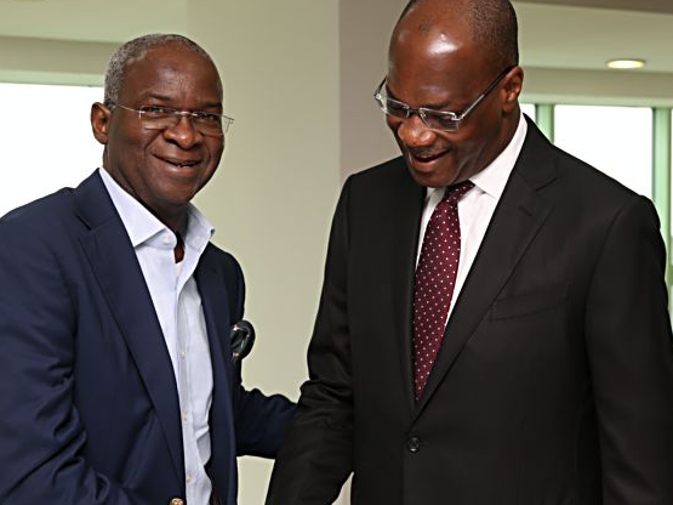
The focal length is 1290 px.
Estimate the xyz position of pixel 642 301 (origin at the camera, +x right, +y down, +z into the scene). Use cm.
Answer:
(44, 7, 187)

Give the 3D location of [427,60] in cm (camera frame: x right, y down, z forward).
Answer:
(13, -28, 189)

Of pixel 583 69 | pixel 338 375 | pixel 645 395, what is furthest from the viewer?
pixel 583 69

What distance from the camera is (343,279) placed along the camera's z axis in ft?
7.11

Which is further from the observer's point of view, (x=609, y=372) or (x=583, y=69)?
(x=583, y=69)

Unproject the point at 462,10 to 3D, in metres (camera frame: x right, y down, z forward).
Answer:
(0.18, -0.35, 1.89)

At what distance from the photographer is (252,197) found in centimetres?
492

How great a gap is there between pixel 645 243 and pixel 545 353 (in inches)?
8.6

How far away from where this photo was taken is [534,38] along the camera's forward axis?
275 inches

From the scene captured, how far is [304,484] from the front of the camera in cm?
215

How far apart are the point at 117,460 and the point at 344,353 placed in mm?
435

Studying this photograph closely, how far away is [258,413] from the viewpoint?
2355mm

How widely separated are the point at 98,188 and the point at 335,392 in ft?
1.72

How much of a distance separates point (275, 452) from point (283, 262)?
2.44 metres

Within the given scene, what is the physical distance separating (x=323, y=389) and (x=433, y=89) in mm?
587

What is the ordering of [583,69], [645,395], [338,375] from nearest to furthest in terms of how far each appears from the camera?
[645,395] < [338,375] < [583,69]

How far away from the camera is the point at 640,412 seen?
1.85m

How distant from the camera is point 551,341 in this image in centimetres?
189

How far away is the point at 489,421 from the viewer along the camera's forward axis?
192 centimetres

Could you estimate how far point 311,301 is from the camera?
182 inches

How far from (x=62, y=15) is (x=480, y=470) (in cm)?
443

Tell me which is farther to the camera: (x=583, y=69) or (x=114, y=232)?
(x=583, y=69)

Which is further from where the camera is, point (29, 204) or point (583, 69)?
point (583, 69)
